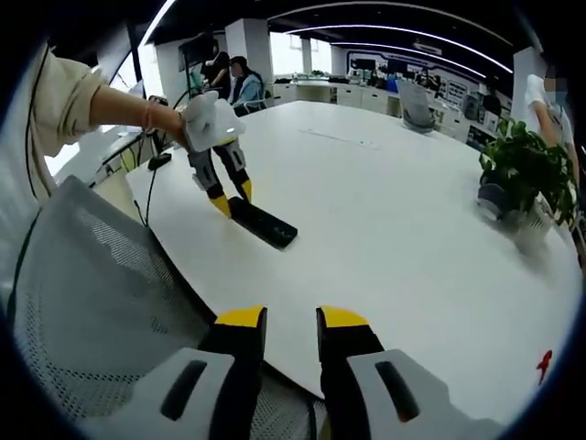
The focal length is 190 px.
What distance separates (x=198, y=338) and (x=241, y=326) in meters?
0.16

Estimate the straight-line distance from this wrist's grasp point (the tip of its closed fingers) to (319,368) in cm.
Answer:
10.5

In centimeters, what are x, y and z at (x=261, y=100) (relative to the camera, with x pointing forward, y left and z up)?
(186.5, 33.9, 135.7)

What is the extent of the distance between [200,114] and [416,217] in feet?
1.24

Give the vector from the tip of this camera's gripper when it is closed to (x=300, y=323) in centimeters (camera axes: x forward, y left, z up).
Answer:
(6.9, 0.0, -6.2)

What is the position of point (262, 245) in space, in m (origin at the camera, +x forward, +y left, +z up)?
(0.284, 0.043, -0.038)

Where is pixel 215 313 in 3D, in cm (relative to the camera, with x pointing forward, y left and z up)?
(20.7, 9.5, -11.8)

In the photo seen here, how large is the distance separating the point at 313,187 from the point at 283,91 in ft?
11.05

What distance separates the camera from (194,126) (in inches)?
7.79

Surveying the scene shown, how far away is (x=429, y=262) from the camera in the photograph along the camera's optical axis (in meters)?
0.23

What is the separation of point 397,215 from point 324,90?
3457 millimetres

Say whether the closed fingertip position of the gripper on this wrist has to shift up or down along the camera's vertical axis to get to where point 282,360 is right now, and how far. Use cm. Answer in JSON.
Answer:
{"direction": "down", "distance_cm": 9.4}

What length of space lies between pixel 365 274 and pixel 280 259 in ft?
0.39

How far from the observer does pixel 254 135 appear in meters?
0.65

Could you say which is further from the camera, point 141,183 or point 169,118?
point 141,183

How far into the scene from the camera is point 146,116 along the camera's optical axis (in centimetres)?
19.8

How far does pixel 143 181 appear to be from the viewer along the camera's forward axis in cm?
49.4

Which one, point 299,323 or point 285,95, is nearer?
point 299,323

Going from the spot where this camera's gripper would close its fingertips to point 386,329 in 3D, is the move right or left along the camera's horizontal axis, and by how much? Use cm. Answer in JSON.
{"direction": "right", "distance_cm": 10.0}

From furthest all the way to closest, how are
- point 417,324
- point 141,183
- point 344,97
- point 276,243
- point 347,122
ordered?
point 344,97
point 347,122
point 141,183
point 276,243
point 417,324

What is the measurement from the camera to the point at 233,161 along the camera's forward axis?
299 millimetres

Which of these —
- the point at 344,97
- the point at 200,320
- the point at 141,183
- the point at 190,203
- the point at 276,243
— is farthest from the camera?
the point at 344,97

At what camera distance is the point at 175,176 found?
48.1 cm

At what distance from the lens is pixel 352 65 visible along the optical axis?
3764mm

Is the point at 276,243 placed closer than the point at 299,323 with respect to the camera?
No

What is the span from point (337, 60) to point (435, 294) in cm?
623.6

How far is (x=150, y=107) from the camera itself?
19.5 centimetres
